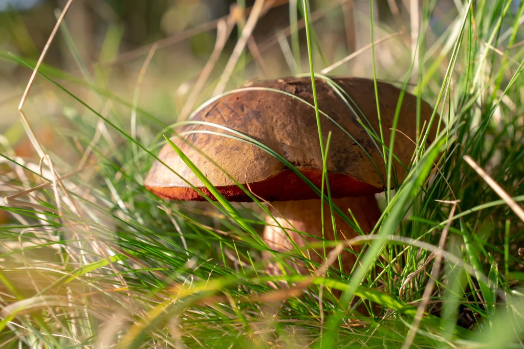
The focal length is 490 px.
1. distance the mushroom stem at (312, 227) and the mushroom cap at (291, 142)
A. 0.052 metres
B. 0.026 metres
A
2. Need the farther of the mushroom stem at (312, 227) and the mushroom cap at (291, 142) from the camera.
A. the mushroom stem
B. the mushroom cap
A
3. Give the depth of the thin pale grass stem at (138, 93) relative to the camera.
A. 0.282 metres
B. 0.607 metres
A
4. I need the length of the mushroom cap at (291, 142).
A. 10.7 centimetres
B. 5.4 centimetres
A
